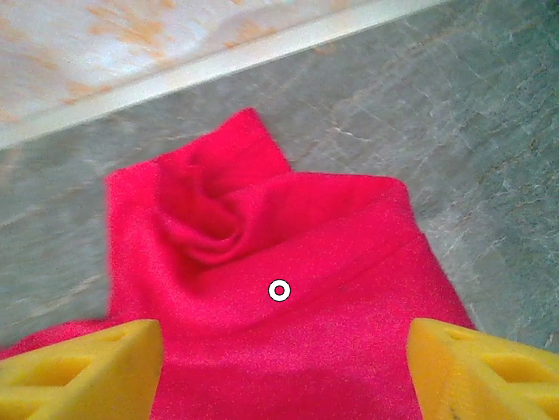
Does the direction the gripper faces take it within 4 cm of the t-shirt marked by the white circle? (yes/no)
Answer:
no
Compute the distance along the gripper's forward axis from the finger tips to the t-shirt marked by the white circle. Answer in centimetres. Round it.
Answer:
8 cm forward.
